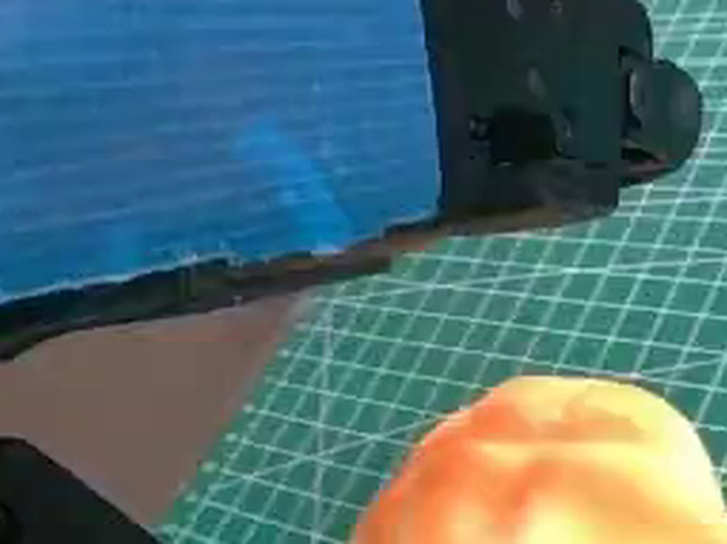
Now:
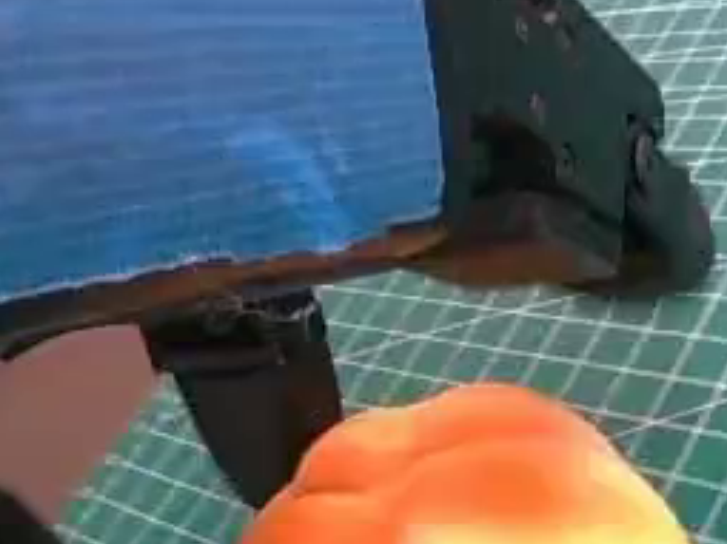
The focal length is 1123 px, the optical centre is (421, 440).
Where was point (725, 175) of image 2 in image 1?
[711, 273]
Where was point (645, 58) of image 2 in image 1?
hidden
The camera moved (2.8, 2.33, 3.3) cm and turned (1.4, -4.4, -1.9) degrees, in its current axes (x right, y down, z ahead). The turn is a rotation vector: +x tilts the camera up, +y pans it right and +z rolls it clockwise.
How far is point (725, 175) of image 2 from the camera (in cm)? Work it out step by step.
Same point in image 1: (711, 273)
Lens distortion: small
With the camera's turn undone = (711, 273) rotated by (-1.4, 4.4, 1.9) degrees = (809, 309)
Disparity in y = 309 - 175 = 134 px
Pixels from centre = 309 - 440 = -131 px
Depth = (focal length × move down - pixels from centre × move ahead) / disparity = (1123 × 2.33 - (-131) × 3.3) / 134 = (2616.59 - (-432.3)) / 134 = 3048.89 / 134 = 22.8 cm
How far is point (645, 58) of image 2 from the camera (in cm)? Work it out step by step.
Same point in image 1: hidden, so can't triangulate
Depth by eye ≈ 26.2 cm
